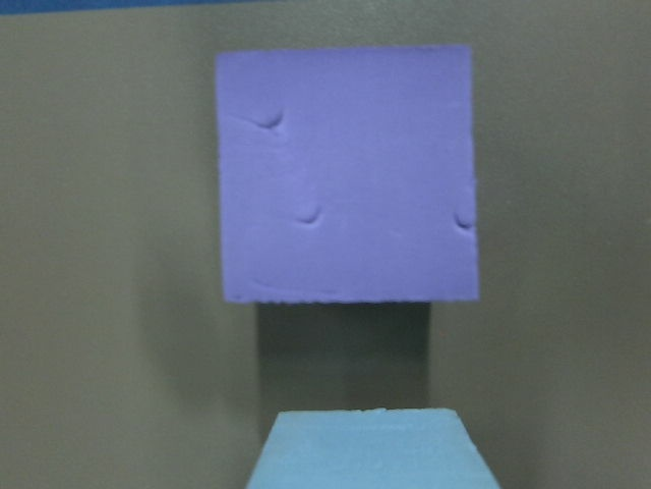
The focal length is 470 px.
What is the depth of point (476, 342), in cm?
17.0
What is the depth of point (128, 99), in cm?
17.4
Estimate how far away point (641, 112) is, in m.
0.165
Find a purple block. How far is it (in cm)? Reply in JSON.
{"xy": [347, 174], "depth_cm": 11.1}
